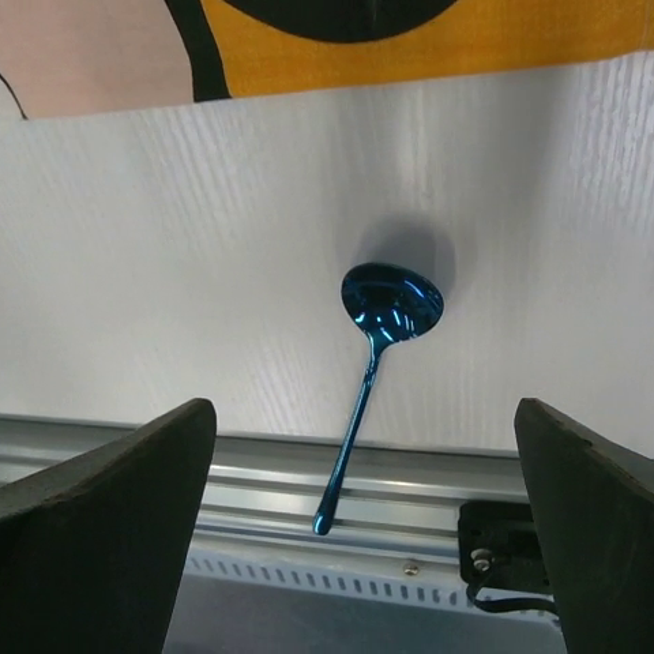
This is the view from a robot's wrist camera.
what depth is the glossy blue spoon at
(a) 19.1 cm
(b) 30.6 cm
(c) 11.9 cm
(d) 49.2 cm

(a)

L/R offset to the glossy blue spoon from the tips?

right: 0.9 cm

